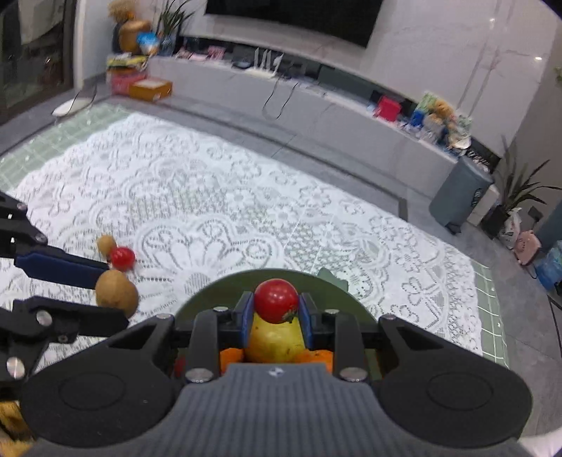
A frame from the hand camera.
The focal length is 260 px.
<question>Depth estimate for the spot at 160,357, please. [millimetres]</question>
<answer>69 millimetres</answer>
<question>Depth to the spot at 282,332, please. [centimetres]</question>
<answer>22.1 centimetres</answer>
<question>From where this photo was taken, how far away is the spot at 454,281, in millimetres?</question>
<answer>409 millimetres</answer>
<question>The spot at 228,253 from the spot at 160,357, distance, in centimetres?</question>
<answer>27.7 centimetres</answer>
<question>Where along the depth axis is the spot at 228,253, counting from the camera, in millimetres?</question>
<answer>344 millimetres</answer>
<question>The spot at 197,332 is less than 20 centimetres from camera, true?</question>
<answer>Yes</answer>
